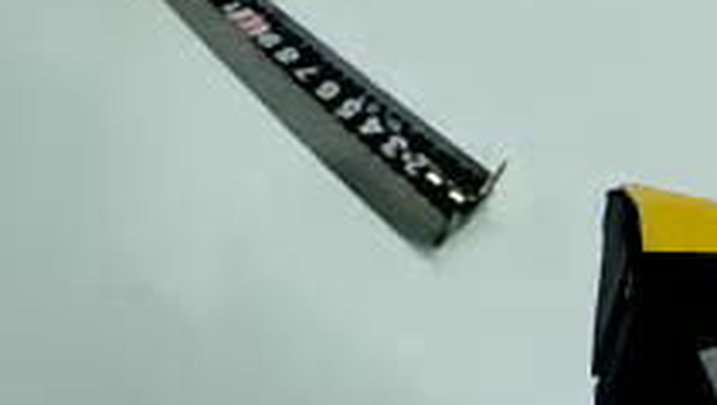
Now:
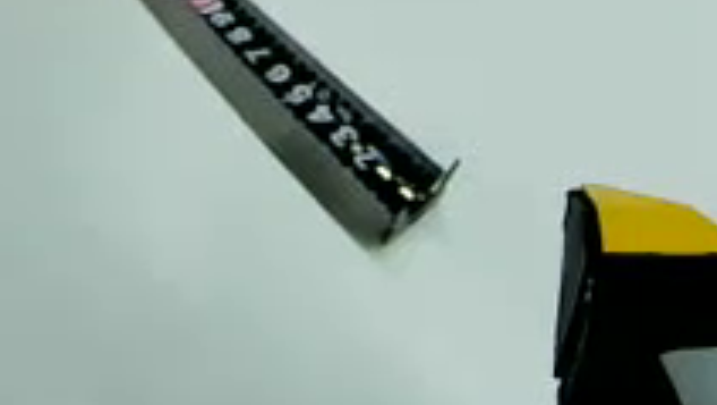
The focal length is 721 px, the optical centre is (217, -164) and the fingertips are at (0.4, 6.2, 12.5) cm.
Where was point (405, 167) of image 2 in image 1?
[454, 171]
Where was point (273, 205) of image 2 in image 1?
[318, 213]
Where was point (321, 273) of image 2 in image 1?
[366, 278]
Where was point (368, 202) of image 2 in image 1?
[421, 207]
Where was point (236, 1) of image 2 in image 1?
[282, 23]
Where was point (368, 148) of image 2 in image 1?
[418, 155]
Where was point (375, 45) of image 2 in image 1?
[417, 58]
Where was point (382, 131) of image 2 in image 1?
[430, 139]
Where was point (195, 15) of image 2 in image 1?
[243, 37]
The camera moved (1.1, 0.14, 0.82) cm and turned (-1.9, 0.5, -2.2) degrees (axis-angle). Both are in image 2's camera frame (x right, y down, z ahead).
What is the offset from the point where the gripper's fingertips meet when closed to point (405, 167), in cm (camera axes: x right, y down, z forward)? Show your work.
Same point in image 1: (454, 171)
Lens distortion: too large to triangulate
Depth ≈ 18.4 cm
Right of the camera ≈ 5.3 cm
Down from the camera ≈ 9.4 cm
Offset = (right, down, depth) - fingertips = (5.3, 9.4, 18.4) - (0.4, 6.2, 12.5) = (4.9, 3.2, 5.9) cm
Between the fingers? no
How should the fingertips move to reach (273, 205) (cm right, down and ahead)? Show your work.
Same point in image 1: (318, 213)
Lens distortion: too large to triangulate
Depth ≈ 18.7 cm
Right of the camera ≈ 1.6 cm
Down from the camera ≈ 10.6 cm
Offset = (right, down, depth) - fingertips = (1.6, 10.6, 18.7) - (0.4, 6.2, 12.5) = (1.2, 4.4, 6.2) cm
Between the fingers? no
